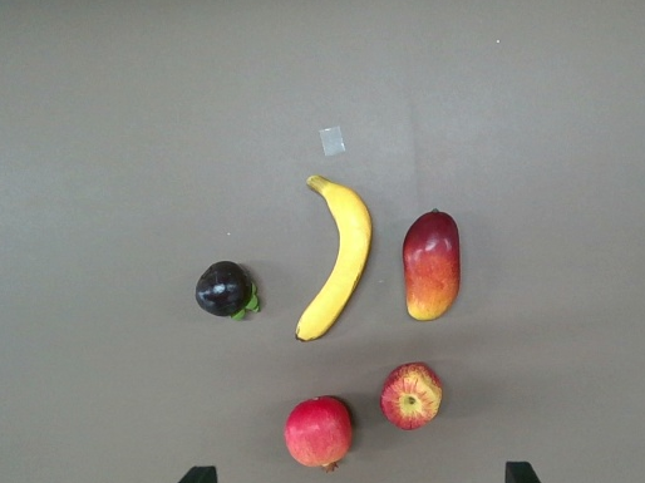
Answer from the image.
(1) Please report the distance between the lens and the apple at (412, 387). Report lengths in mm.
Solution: approx. 536 mm
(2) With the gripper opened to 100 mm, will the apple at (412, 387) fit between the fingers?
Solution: yes
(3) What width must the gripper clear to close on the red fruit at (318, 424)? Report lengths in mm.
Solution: approx. 73 mm
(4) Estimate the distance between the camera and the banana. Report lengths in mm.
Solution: approx. 535 mm
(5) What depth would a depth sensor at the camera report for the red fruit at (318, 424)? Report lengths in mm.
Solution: approx. 541 mm
